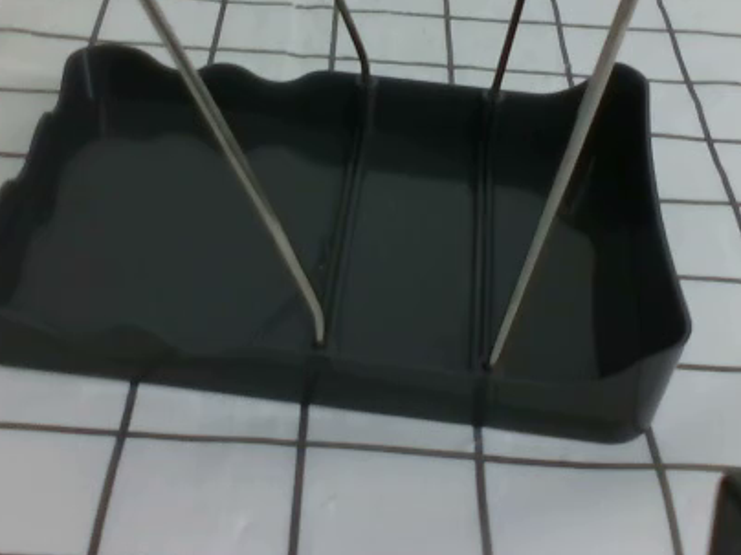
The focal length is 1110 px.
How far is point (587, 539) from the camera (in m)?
0.29
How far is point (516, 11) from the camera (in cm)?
48.1
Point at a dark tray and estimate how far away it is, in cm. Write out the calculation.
Pixel: (123, 261)
Opposite edges: (15, 179), (670, 260)
Span in the image = sqrt((670 - 15)^2 + (260 - 179)^2) = 660 px
Actual span: about 20.9 cm
Distance = focal length * actual span / span in the image = 1110 * 20.9 / 660 = 35.1 cm
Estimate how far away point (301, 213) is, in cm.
38.3
